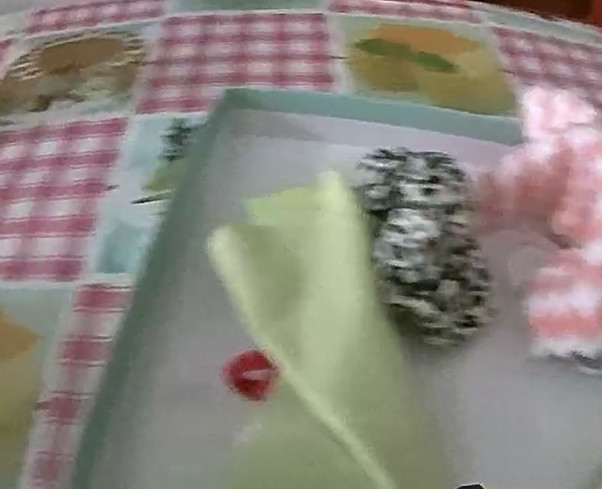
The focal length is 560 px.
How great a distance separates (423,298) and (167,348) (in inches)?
4.05

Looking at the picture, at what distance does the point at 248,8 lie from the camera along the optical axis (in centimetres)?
40.7

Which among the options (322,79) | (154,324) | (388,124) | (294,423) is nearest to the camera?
(294,423)

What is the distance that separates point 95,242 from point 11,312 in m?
0.053

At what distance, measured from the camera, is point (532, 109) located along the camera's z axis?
0.259 m

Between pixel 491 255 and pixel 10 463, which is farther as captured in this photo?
pixel 491 255

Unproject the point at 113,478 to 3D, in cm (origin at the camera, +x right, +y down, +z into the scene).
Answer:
(-6.6, 8.3, 17.9)

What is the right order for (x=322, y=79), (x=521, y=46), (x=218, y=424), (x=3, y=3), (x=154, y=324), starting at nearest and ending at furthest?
(x=218, y=424)
(x=154, y=324)
(x=322, y=79)
(x=521, y=46)
(x=3, y=3)

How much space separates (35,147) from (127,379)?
184 mm

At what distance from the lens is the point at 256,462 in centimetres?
16.5

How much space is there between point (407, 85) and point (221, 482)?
0.867ft

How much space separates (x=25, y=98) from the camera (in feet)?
1.135

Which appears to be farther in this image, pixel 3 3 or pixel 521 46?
pixel 3 3

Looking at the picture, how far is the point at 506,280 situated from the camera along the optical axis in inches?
9.59

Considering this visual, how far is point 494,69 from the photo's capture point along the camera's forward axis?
0.364 meters

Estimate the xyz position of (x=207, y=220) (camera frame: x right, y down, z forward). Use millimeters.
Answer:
(-44, -11, 263)

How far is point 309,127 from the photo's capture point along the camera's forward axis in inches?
11.72

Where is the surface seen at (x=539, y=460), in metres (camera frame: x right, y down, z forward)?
(0.095, 0.078, 0.190)

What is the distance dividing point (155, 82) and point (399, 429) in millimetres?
273

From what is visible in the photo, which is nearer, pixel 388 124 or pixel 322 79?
pixel 388 124

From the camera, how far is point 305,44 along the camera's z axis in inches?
14.70

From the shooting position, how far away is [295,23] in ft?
1.289
